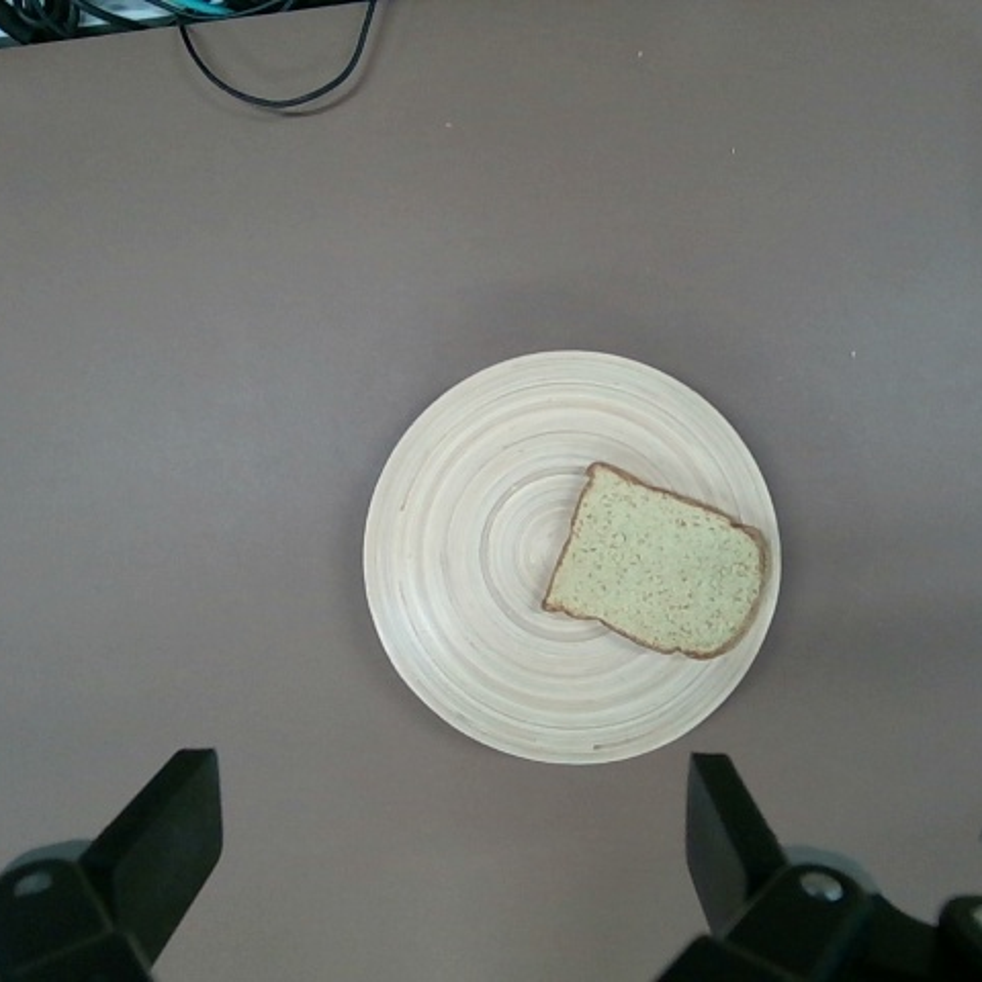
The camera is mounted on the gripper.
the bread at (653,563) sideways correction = right by 0.118 m
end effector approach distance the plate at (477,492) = 0.444 m
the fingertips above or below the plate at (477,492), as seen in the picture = below
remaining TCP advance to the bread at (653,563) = 0.410 m
